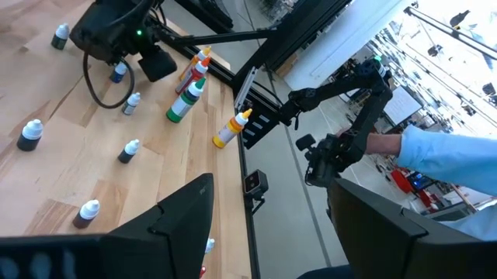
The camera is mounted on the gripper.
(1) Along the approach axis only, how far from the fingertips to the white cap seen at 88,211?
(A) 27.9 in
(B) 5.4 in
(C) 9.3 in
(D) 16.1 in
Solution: (B)
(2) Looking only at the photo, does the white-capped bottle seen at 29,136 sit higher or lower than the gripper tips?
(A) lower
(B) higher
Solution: (B)
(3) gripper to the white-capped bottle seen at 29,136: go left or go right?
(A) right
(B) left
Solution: (B)
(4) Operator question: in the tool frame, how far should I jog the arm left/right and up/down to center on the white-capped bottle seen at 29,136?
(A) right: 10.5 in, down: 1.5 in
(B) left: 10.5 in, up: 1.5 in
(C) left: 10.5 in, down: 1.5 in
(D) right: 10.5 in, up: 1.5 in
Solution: (C)
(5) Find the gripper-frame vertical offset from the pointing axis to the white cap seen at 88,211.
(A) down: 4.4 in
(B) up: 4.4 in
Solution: (A)
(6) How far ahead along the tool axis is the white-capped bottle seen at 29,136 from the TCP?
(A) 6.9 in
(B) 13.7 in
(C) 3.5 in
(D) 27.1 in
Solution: (A)
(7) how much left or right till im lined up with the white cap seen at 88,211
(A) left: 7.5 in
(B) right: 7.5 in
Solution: (A)
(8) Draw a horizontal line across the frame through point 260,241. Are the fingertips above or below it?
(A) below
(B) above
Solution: (B)
